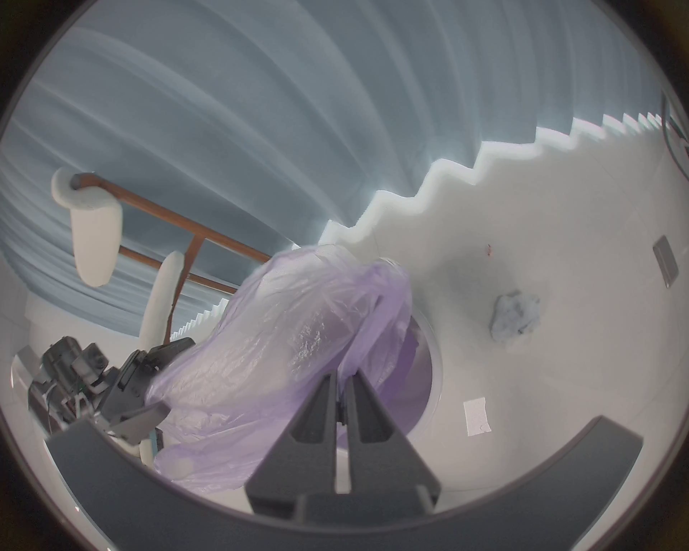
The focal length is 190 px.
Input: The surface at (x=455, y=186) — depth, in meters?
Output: approximately 0.453m
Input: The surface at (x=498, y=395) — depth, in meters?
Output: approximately 0.256m
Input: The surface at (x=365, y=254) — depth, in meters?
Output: approximately 0.546m
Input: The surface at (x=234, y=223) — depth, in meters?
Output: approximately 0.480m
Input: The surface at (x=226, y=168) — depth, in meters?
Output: approximately 0.382m
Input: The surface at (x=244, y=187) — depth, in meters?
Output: approximately 0.440m
